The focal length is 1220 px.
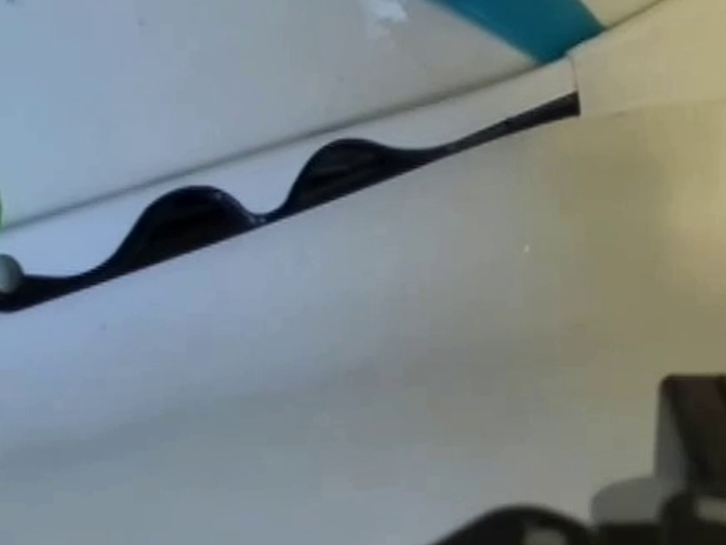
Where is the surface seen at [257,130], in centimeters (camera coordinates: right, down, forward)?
(-2.6, -3.6, 31.8)

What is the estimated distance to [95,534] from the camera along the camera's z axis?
328mm

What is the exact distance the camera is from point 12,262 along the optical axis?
0.991 ft

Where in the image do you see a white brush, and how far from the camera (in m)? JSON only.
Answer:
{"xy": [681, 47], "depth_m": 0.351}

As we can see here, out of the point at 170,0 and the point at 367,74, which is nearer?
the point at 170,0

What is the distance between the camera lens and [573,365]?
14.72 inches

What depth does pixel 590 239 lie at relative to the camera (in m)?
0.362

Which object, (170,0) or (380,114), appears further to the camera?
(380,114)

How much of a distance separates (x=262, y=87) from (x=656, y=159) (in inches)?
4.87

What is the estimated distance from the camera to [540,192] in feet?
1.151

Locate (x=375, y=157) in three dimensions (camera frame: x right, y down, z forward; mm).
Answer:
(4, -30, 328)

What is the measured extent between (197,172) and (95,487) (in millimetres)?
87

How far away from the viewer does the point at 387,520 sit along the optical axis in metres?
0.364

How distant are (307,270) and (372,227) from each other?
0.021 meters

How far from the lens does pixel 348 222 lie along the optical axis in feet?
1.089

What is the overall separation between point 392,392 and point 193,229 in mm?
78

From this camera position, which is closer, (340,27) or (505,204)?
(340,27)

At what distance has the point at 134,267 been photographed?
0.313 metres
